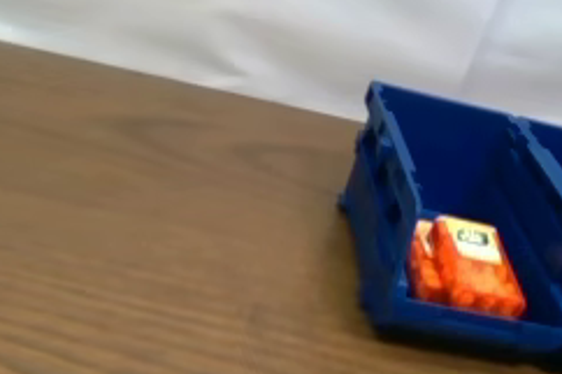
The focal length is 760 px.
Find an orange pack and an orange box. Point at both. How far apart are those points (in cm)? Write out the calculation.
Orange pack: pixel (474, 268), depth ≈ 38.4 cm
Orange box: pixel (428, 291), depth ≈ 38.2 cm
Offset in the image plane ≈ 2.7 cm
Depth offset = 38.4 − 38.2 = 0.2 cm
Straight-line distance = √(offset in the image plane² + depth offset²) = √(2.7² + 0.2²) = 2.7 cm
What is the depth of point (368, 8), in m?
0.558
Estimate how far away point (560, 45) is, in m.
0.568
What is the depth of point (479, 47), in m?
0.571
